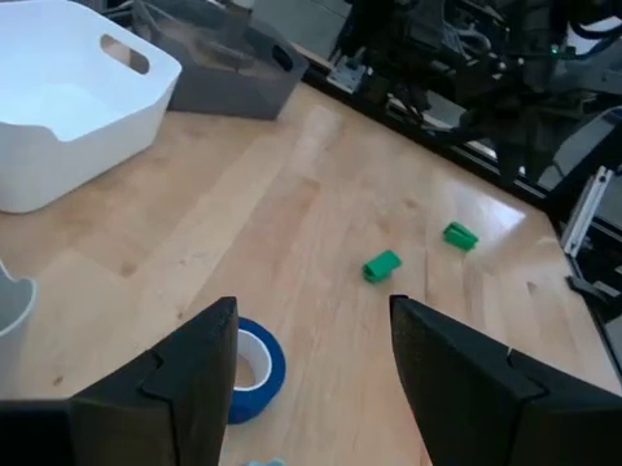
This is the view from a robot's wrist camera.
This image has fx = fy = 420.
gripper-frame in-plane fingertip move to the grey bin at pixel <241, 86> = Left by 0.05 m, then up by 0.05 m
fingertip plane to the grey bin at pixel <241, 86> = 0.42 m
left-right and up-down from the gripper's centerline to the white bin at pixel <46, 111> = Left by 0.22 m, then up by 0.03 m
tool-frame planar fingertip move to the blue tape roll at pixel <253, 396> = Left by 0.02 m, then down by 0.11 m
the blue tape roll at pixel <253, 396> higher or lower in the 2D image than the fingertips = Lower
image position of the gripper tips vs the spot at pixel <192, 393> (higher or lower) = Higher
